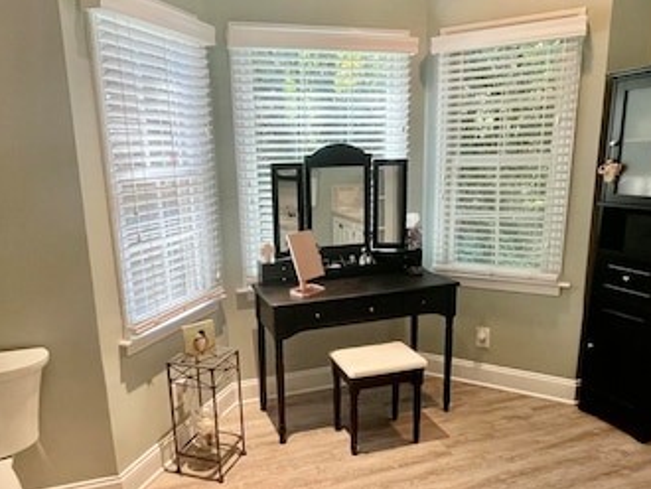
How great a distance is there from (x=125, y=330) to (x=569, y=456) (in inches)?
87.6

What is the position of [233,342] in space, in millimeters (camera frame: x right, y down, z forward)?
(-550, 590, 2828)

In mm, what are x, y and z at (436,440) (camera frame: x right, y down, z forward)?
(590, 1060, 2552)

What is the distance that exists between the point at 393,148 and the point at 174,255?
58.6 inches

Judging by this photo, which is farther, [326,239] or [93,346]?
[326,239]

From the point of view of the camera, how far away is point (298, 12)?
9.11 feet

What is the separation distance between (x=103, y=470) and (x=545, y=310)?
250cm

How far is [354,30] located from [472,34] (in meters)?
0.66

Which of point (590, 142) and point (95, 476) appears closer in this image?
point (95, 476)

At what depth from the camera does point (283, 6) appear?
9.01 feet

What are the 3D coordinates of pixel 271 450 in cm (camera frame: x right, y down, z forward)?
(-29, 109, 246)

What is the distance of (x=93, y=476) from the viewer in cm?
200

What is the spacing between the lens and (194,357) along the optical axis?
2.34 m

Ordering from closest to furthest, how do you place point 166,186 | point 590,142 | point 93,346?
point 93,346 < point 166,186 < point 590,142

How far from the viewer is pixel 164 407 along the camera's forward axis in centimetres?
235

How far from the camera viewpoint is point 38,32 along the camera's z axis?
1749 mm

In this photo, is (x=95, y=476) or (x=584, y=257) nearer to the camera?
(x=95, y=476)

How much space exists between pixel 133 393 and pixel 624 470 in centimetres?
233

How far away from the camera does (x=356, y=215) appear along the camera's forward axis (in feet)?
9.63

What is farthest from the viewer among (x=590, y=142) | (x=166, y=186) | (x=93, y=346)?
(x=590, y=142)

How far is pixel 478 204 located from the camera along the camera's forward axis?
3012 millimetres

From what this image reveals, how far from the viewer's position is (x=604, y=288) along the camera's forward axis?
8.73 feet

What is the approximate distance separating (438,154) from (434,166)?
77mm
